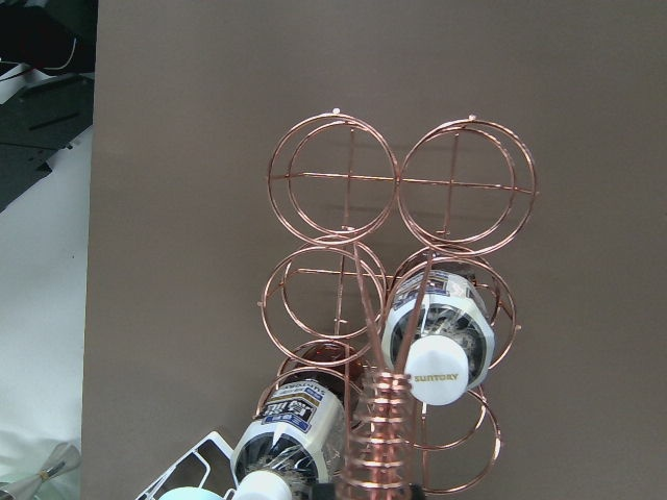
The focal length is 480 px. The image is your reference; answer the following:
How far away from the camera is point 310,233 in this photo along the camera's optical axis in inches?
18.82

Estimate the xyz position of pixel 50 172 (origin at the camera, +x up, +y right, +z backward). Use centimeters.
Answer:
(10.3, -36.1, -61.6)

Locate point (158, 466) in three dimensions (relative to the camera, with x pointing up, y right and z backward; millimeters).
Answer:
(-233, -191, -529)

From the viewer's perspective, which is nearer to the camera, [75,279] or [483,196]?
[483,196]

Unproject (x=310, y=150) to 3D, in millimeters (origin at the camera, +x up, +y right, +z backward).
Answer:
(99, -23, -469)

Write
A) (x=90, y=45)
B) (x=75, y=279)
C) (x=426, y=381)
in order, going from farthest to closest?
(x=75, y=279)
(x=90, y=45)
(x=426, y=381)

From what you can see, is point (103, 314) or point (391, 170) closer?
point (391, 170)

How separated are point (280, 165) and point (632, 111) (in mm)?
322

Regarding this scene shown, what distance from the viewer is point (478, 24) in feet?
1.431

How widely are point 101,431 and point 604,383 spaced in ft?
1.716

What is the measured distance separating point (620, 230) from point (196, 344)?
42.6 centimetres

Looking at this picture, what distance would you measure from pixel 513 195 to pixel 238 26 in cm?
30.5

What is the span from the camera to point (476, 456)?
48.2cm

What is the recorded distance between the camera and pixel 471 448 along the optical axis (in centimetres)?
48.2

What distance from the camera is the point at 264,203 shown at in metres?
0.481

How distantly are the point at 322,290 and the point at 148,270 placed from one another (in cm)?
18.4

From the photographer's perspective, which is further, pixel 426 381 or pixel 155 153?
pixel 155 153

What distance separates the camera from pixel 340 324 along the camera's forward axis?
0.485 metres

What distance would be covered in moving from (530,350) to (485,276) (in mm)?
84

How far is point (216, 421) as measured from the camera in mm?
514

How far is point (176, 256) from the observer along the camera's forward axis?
1.636 feet

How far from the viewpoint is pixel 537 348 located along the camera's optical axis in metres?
0.462

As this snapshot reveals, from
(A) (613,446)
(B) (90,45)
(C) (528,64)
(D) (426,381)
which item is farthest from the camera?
(B) (90,45)
